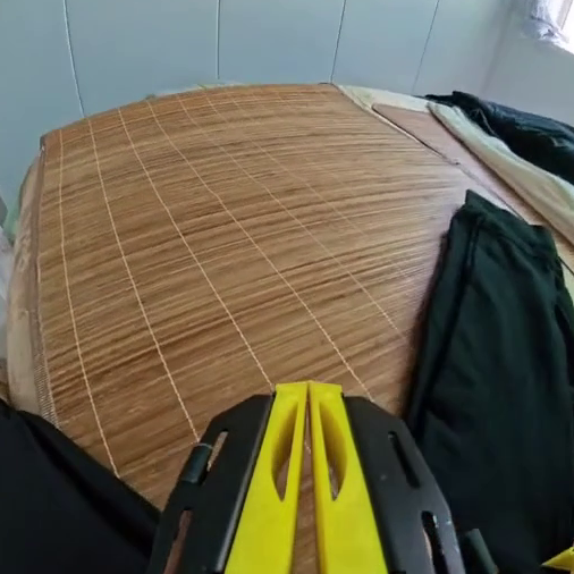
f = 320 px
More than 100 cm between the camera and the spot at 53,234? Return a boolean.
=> false
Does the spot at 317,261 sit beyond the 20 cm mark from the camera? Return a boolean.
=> true
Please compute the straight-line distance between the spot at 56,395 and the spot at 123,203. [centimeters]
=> 32.9
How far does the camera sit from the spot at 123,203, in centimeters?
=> 48.3
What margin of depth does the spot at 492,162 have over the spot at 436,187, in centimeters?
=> 18.6
